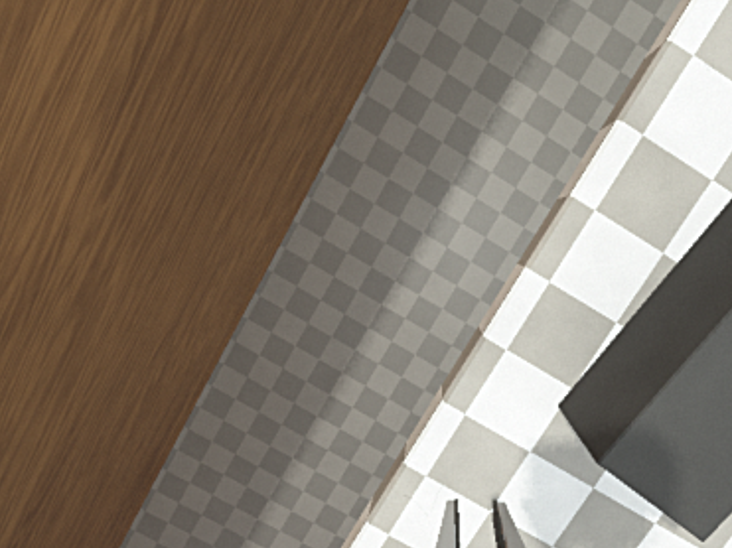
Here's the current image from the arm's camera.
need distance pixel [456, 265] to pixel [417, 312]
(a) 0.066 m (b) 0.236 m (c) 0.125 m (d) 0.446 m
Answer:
c
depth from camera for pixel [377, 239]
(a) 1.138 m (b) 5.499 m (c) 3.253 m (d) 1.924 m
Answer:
a
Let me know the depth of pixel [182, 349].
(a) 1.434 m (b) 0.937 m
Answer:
b
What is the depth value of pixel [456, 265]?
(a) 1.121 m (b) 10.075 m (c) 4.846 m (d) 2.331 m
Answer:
a
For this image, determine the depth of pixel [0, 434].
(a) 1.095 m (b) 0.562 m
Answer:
b
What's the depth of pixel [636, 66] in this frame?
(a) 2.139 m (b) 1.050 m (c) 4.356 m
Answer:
b
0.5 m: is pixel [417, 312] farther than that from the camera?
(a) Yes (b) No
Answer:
a
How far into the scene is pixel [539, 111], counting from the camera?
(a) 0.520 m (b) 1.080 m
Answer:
b
